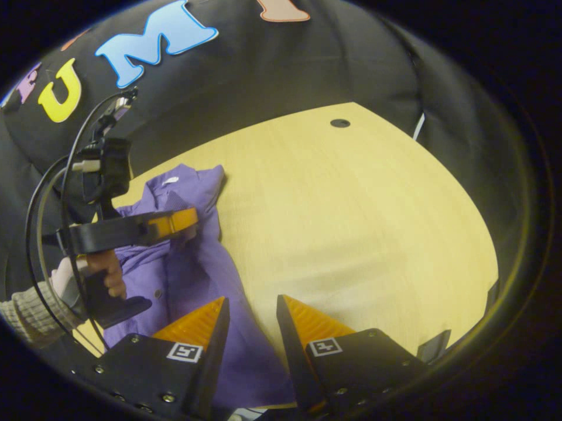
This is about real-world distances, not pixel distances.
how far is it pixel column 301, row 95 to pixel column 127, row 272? About 680 mm apart.
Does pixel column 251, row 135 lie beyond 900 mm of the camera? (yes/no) No.
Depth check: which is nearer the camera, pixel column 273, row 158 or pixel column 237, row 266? Going with pixel column 237, row 266.
